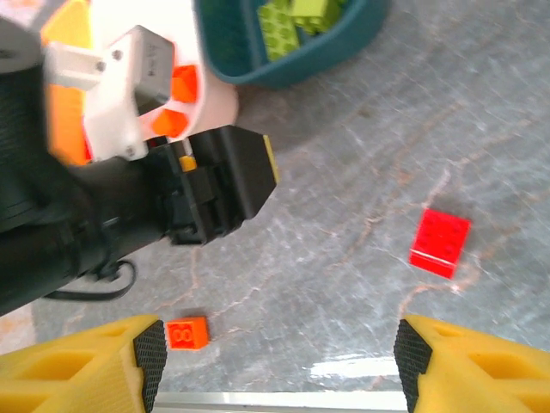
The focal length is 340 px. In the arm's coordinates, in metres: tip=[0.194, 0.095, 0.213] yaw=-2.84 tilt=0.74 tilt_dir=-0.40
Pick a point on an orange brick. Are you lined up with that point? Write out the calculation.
Orange brick: at (184, 77)
Going straight down, the gripper lands at: (424, 250)
Gap right in the image ≈ -0.243 m
Gap up in the image ≈ 0.173 m
Image right, in the arm's axes = (cos(yaw), sin(yaw)) = (cos(-2.84), sin(-2.84)) = (-0.955, -0.297)
Image up, in the arm's axes = (-sin(yaw), cos(yaw)) = (0.297, -0.955)
Move = gap right × image right + gap up × image up = -0.243 × (-0.955, -0.297) + 0.173 × (0.297, -0.955) = (0.283, -0.093) m
New position = tip + move = (0.194, 0.095) + (0.283, -0.093) = (0.477, 0.002) m
Distance to move = √(0.283² + (-0.093)²) = 0.298 m
Lined up (within 0.02 m)? 0.298 ≥ 0.02, so no
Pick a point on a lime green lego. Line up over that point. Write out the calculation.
Lime green lego: at (279, 33)
Going straight down, the gripper lands at: (424, 250)
Gap right in the image ≈ -0.127 m
Gap up in the image ≈ 0.194 m
Image right, in the arm's axes = (cos(yaw), sin(yaw)) = (cos(-2.84), sin(-2.84)) = (-0.955, -0.297)
Image up, in the arm's axes = (-sin(yaw), cos(yaw)) = (0.297, -0.955)
Move = gap right × image right + gap up × image up = -0.127 × (-0.955, -0.297) + 0.194 × (0.297, -0.955) = (0.179, -0.148) m
New position = tip + move = (0.194, 0.095) + (0.179, -0.148) = (0.373, -0.053) m
Distance to move = √(0.179² + (-0.148)²) = 0.232 m
Lined up before the move (within 0.02 m)? 0.232 ≥ 0.02, so no
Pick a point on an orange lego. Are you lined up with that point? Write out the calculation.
Orange lego: at (187, 333)
Going straight down, the gripper lands at: (424, 250)
Gap right in the image ≈ -0.252 m
Gap up in the image ≈ -0.114 m
Image right, in the arm's axes = (cos(yaw), sin(yaw)) = (cos(-2.84), sin(-2.84)) = (-0.955, -0.297)
Image up, in the arm's axes = (-sin(yaw), cos(yaw)) = (0.297, -0.955)
Move = gap right × image right + gap up × image up = -0.252 × (-0.955, -0.297) + (-0.114) × (0.297, -0.955) = (0.207, 0.184) m
New position = tip + move = (0.194, 0.095) + (0.207, 0.184) = (0.401, 0.279) m
Distance to move = √(0.207² + 0.184²) = 0.277 m
Lined up (within 0.02 m)? 0.277 ≥ 0.02, so no
